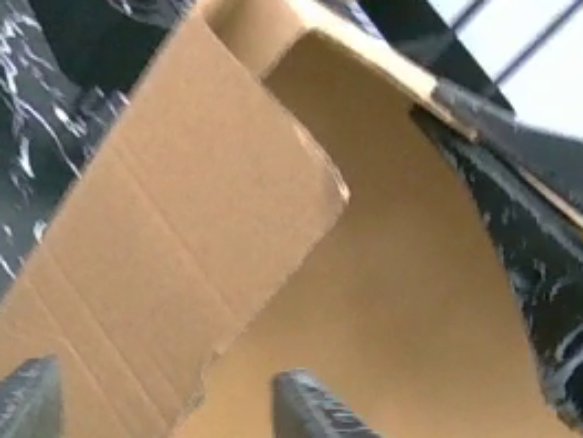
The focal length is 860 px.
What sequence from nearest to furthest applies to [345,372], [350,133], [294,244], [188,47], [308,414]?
1. [308,414]
2. [294,244]
3. [188,47]
4. [350,133]
5. [345,372]

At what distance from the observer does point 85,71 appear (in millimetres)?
442

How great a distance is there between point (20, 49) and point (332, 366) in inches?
10.59

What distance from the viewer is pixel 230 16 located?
21.9 cm

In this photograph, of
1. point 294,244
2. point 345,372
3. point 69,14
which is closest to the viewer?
point 294,244

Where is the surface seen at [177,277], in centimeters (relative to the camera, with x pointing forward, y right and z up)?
(19.7, -2.6, -1.4)

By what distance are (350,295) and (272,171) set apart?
0.136 meters

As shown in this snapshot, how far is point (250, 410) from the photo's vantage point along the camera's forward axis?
346 millimetres

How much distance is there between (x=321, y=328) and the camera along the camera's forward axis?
321 millimetres

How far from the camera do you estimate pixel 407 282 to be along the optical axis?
1.011 ft

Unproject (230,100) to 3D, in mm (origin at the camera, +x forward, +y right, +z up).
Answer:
(193, -14, 26)

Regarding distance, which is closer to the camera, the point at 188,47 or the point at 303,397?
the point at 303,397

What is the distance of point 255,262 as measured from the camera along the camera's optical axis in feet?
0.608

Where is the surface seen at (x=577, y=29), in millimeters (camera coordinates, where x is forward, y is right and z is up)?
(786, 242, 160)

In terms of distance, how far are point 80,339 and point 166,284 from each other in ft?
0.105

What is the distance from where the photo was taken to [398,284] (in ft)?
1.014

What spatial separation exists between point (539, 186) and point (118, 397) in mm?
110

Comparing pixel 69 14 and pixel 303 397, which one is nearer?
pixel 303 397

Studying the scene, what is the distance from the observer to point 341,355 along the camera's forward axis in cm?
32.7

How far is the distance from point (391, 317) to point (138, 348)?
13.5 centimetres

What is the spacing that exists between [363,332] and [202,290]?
5.46 inches

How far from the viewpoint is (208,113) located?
0.641 ft
